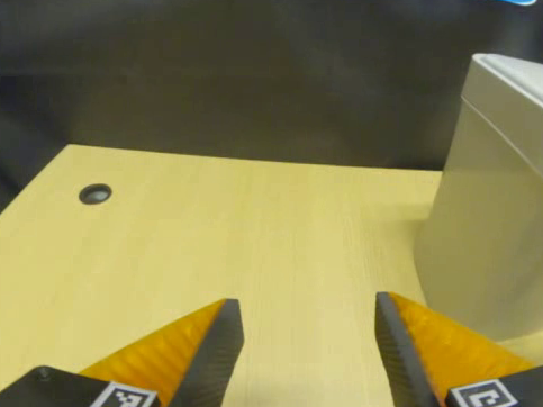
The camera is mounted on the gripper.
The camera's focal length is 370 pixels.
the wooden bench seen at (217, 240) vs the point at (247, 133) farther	point at (247, 133)
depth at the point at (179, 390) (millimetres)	90
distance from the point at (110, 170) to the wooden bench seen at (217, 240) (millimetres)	268
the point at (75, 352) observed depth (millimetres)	317
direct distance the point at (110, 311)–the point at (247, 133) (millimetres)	393
